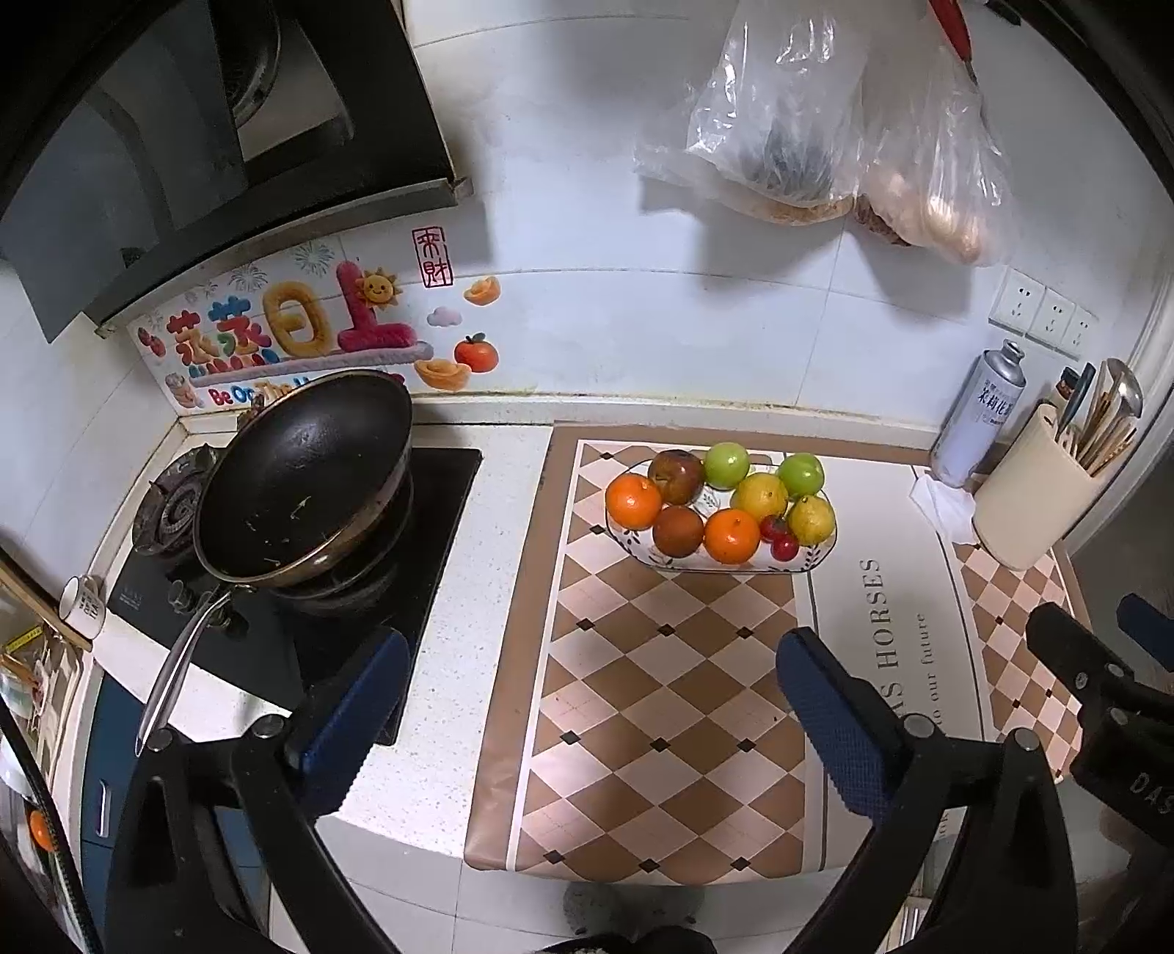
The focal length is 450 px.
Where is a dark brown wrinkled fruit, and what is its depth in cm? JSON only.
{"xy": [679, 475], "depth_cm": 49.9}
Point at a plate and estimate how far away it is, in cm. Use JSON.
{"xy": [637, 541], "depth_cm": 50.3}
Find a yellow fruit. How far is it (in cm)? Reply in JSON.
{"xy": [813, 518], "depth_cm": 45.6}
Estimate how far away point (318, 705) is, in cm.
7.3
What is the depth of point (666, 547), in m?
0.47
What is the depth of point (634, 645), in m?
0.44
